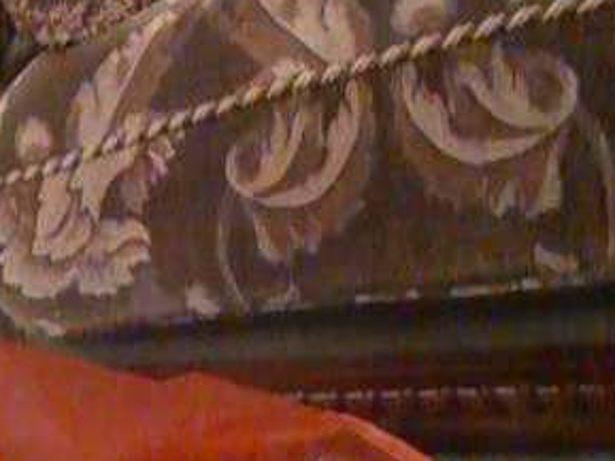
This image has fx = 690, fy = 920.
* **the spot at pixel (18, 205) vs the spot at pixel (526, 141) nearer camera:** the spot at pixel (526, 141)
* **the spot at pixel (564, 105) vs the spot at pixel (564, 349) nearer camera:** the spot at pixel (564, 105)
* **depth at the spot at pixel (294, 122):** 60.9 cm
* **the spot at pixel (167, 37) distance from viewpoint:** 65.8 cm
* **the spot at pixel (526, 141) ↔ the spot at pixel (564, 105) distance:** 3.2 cm
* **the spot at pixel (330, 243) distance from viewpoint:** 62.7 cm
